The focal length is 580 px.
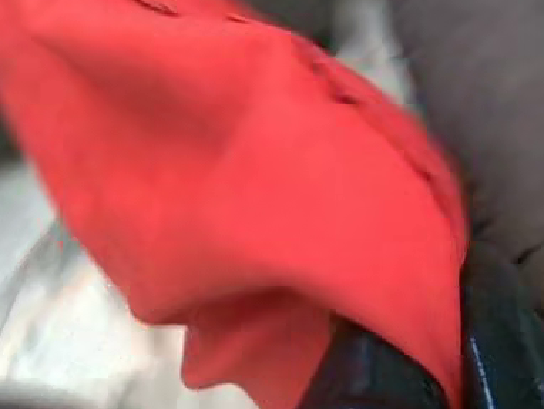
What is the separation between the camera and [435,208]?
0.074m

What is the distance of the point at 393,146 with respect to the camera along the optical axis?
0.082m

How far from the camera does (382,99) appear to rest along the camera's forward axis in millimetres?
105

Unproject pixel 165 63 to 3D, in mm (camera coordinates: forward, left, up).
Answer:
(119, 21, 28)

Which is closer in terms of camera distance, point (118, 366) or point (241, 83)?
point (241, 83)

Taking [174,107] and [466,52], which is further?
[466,52]

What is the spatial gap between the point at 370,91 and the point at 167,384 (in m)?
0.812

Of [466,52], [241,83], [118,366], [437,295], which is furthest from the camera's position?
[118,366]

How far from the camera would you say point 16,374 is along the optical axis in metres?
0.945

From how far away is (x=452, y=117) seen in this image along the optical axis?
0.259 meters

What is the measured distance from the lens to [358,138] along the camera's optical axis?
3.22 inches

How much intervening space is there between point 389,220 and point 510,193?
0.642 feet

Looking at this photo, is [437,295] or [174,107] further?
[174,107]

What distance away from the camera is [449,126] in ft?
0.856

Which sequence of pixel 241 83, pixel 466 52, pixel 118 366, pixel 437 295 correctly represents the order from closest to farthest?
pixel 437 295
pixel 241 83
pixel 466 52
pixel 118 366

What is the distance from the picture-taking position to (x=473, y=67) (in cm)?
24.8

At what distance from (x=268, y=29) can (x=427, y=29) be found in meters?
0.181

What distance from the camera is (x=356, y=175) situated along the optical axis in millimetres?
77

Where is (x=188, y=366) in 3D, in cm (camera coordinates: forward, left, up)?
(16.1, 2.3, -4.5)

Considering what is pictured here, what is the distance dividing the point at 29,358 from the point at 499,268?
1.002 meters

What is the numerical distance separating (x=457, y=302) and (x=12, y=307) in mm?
1071

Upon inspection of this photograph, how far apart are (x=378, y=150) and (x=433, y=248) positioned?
1.8 centimetres

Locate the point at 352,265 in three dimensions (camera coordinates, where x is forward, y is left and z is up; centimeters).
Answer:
(6.7, -1.0, -0.7)
